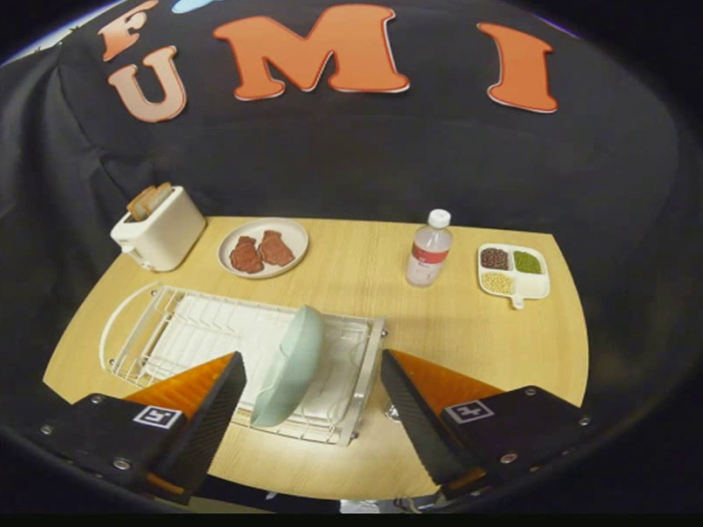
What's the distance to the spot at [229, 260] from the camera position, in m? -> roughly 0.574 m
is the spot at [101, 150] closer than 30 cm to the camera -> no
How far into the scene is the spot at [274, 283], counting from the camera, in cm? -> roughly 54.2 cm
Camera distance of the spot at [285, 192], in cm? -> roughly 66.4 cm
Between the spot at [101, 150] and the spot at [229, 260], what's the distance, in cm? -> roughly 67.9 cm
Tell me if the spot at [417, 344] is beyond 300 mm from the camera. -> yes
